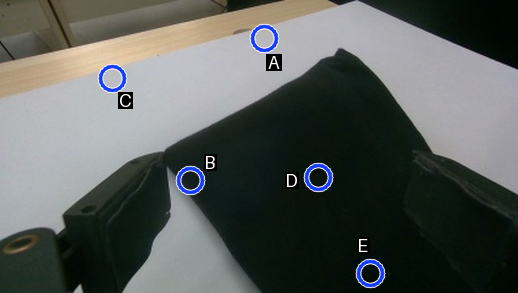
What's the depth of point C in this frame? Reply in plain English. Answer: The distance between the camera and point C comes out to 10.4 inches.
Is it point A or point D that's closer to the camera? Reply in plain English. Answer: Comparing how far point A and point D are from the camera, the nearer is point D.
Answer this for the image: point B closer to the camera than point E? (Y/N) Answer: N
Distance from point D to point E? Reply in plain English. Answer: In the real scene, point E and point D are separated by 2.6 inches, point to point.
